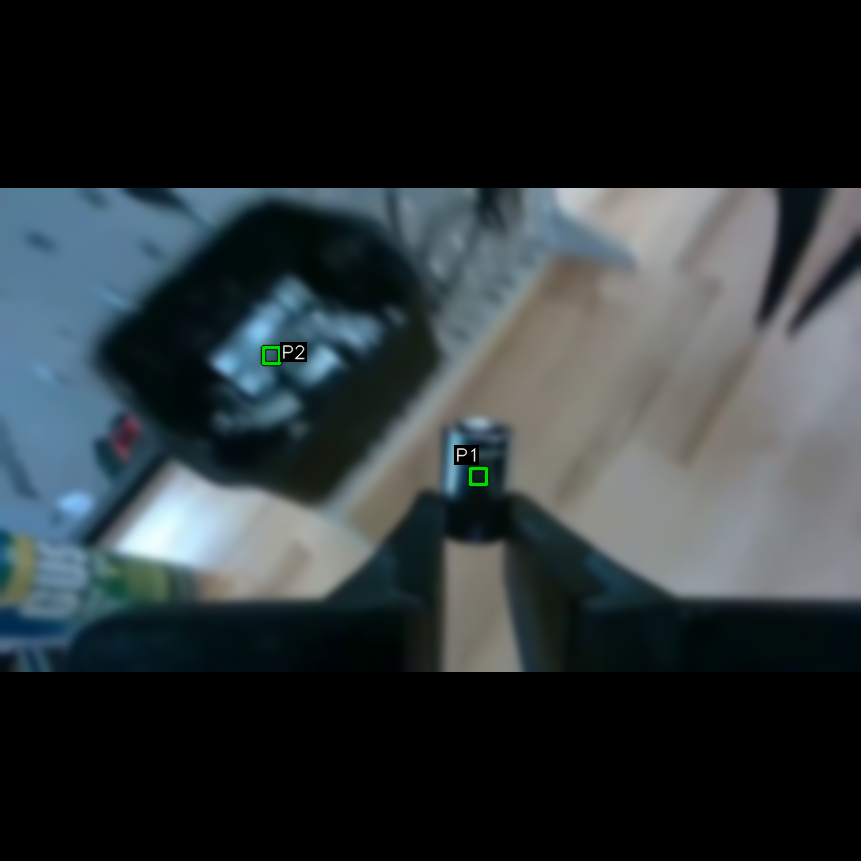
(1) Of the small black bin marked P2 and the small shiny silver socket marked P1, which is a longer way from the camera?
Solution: The small black bin
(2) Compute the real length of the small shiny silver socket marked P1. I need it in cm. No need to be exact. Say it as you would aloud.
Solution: Three centimetres
